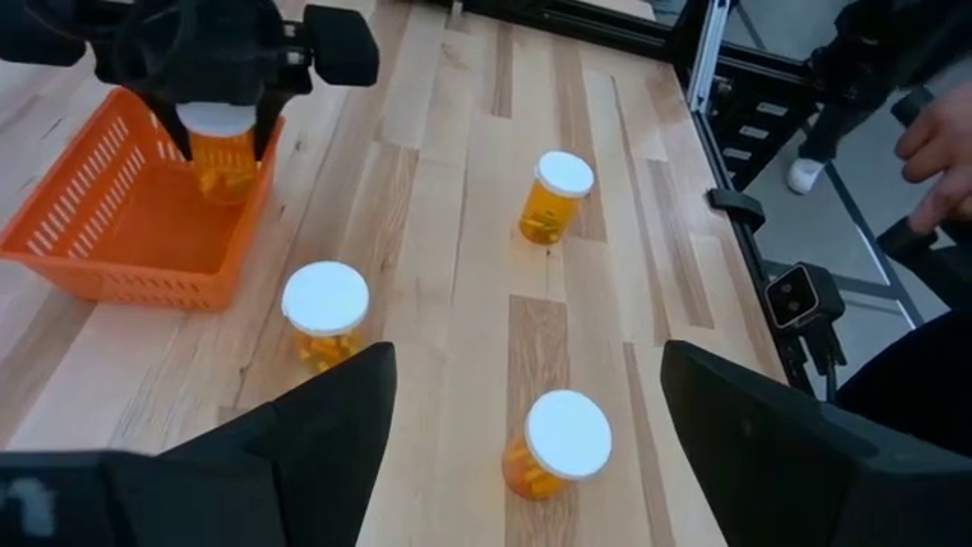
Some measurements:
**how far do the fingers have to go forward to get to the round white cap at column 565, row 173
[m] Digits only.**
0.285

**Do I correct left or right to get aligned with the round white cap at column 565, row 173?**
right

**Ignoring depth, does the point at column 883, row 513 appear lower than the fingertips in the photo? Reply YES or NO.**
YES

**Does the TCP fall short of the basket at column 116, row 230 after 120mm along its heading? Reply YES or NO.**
YES

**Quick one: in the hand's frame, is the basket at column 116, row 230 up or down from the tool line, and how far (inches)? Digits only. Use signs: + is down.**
+1.0

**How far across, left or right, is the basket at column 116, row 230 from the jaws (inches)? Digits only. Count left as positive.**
+10.4

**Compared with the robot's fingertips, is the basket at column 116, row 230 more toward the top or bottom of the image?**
top

